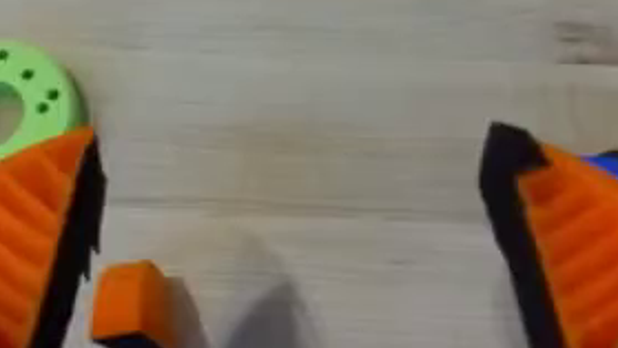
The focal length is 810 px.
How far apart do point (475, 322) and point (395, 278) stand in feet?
0.139

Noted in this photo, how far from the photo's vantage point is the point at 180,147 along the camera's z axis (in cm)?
42.4

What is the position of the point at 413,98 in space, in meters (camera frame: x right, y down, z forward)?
(0.055, -0.040, 0.431)

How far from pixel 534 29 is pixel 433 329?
0.173m

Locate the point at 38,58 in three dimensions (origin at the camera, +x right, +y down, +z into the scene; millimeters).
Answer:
(-143, -61, 420)

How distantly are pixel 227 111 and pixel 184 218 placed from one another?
62 mm

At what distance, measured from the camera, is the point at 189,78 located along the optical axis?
43.7 centimetres

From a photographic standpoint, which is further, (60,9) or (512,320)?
(60,9)

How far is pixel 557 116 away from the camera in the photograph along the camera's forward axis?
427 millimetres

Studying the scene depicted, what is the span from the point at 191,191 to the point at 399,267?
0.112 m

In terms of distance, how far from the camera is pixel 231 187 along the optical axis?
1.367ft

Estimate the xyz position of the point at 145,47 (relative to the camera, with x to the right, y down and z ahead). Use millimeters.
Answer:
(-91, -70, 443)

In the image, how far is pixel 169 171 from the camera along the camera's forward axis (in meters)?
0.420

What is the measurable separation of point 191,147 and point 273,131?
0.144ft

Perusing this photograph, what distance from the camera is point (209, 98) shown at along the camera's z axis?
433 millimetres

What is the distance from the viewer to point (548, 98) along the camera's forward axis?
43.0cm

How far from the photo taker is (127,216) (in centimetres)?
41.3

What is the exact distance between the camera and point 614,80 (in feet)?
1.421

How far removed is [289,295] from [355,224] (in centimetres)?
4.8
